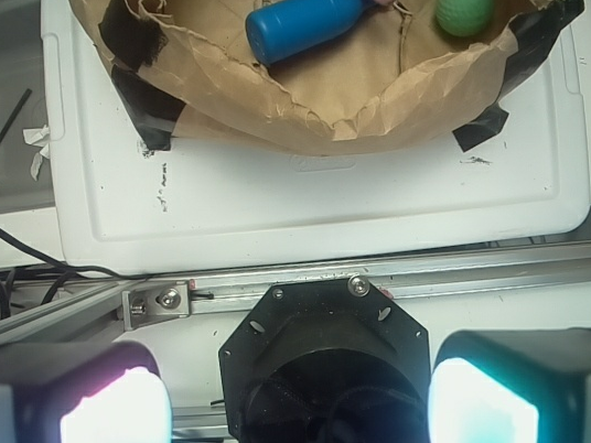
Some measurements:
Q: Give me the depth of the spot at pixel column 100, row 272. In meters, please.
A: Approximately 0.297 meters.
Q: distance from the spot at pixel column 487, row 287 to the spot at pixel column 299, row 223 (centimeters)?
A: About 16.7 centimeters.
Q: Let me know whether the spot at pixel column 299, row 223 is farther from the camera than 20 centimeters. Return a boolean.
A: True
